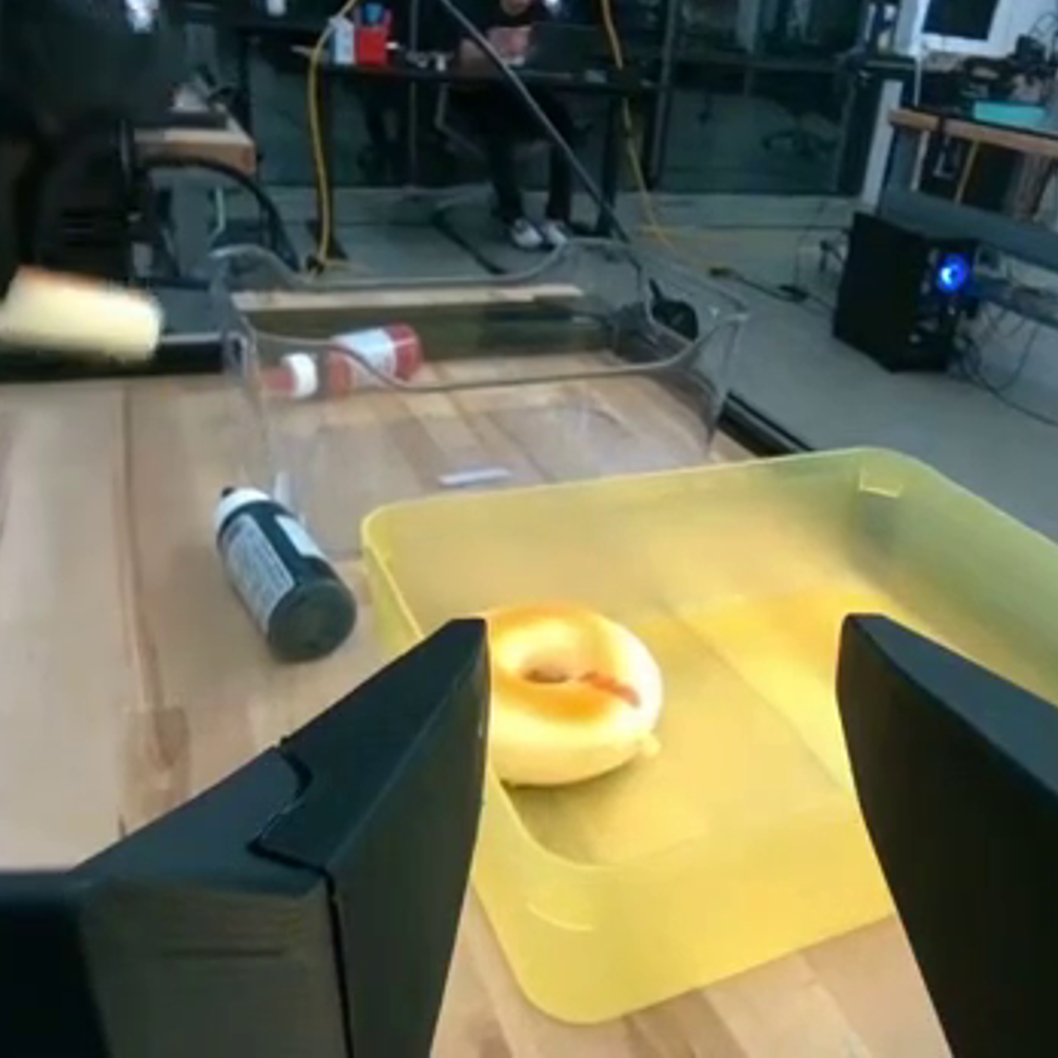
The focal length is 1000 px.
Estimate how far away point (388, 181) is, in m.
4.303
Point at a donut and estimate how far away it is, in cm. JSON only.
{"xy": [574, 672], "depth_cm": 35.7}
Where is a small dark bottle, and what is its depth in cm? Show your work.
Location: (288, 586)
Opposite edges: (238, 596), (318, 545)
Size in pixels = √((318 - 238)² + (596 - 545)²) = 95 px
Real size ≈ 3.6 cm
Distance = focal length · real size / size in pixels = 1000 · 3.6 / 95 = 37.9 cm
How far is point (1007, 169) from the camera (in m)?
3.413
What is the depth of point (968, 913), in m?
0.079
